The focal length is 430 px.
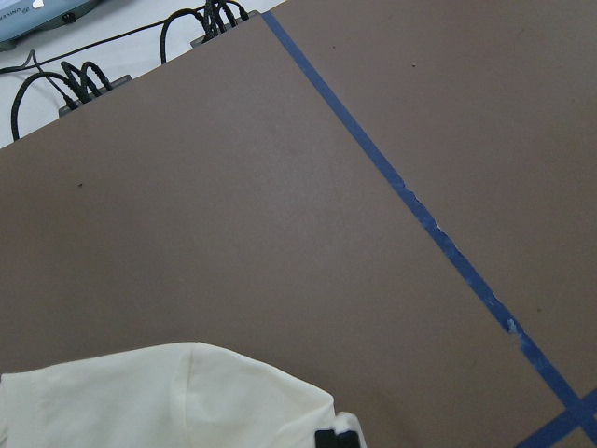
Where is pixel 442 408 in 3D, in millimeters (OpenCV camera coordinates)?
(86, 112, 260)

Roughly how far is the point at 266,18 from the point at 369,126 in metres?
0.160

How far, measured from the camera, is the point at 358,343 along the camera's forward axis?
281 millimetres

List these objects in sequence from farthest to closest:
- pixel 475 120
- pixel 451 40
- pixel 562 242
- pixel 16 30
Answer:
pixel 16 30, pixel 451 40, pixel 475 120, pixel 562 242

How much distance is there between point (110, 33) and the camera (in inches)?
22.55

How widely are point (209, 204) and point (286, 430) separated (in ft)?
0.561

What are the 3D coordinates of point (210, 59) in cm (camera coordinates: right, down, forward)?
(-8.3, -15.1, 39.9)

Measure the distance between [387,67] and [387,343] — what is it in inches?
9.12

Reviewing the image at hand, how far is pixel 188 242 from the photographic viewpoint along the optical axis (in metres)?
0.325

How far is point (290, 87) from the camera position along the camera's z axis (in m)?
0.375

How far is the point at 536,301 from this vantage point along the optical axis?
279 mm

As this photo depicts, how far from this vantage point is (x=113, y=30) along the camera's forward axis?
574 mm

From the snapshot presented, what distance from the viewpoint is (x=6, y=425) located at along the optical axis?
28.5cm

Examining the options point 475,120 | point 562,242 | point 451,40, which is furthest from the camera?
point 451,40

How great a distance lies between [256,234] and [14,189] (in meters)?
0.217

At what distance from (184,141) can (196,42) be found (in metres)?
0.234

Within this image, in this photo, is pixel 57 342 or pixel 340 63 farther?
pixel 340 63

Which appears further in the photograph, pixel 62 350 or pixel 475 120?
pixel 475 120

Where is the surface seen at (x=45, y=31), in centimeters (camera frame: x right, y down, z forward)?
(-35.1, -26.4, 59.2)

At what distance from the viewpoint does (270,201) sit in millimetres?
331

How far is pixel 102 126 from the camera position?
38.0 cm

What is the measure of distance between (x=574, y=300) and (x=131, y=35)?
571 mm
